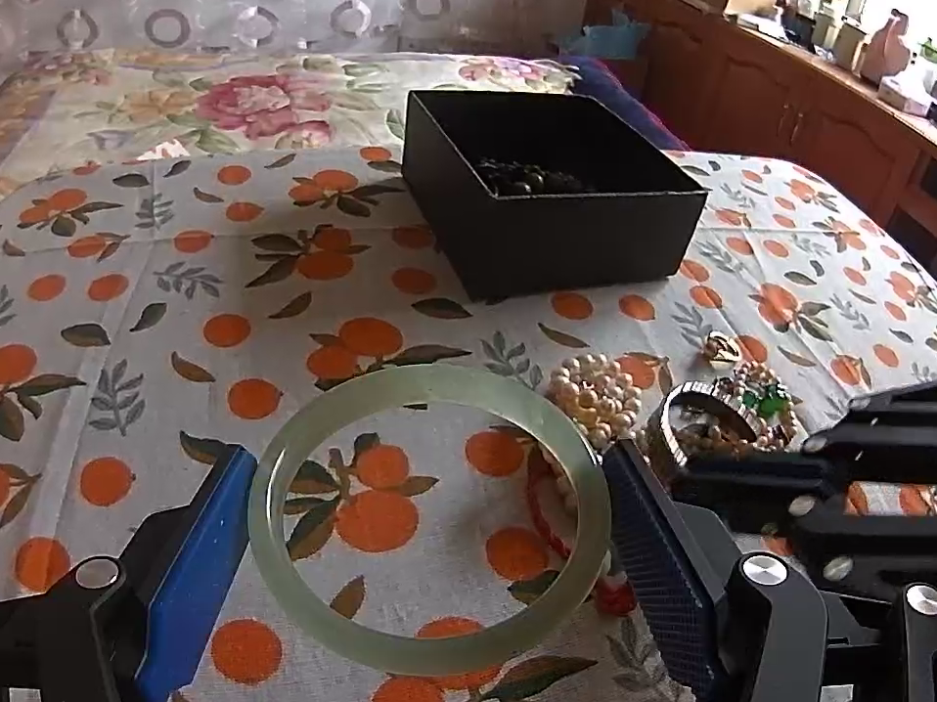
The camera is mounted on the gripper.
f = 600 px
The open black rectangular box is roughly 15.9 centimeters across.
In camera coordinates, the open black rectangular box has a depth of 26.1 centimeters.
